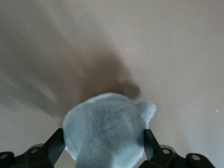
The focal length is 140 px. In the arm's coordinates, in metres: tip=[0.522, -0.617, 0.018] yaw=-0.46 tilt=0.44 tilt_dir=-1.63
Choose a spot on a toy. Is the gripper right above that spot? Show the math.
Toy: at (105, 126)
Spot straight below the gripper: (102, 123)
Gap right in the image ≈ 0.000 m
Gap up in the image ≈ 0.043 m (as if seen from straight overhead; perspective puts the point's pixel below the landing spot)
Image right, in the arm's axes = (cos(yaw), sin(yaw)) = (cos(-0.46), sin(-0.46)) = (0.896, -0.444)
Image up, in the arm's axes = (-sin(yaw), cos(yaw)) = (0.444, 0.896)
Move = gap right × image right + gap up × image up = 0.000 × (0.896, -0.444) + 0.043 × (0.444, 0.896) = (0.019, 0.039) m
Goal = tip + move = (0.522, -0.617) + (0.019, 0.039) = (0.541, -0.578) m
Distance to move = √(0.019² + 0.039²) = 0.043 m
Lined up (within 0.02 m)? 0.043 ≥ 0.02, so no
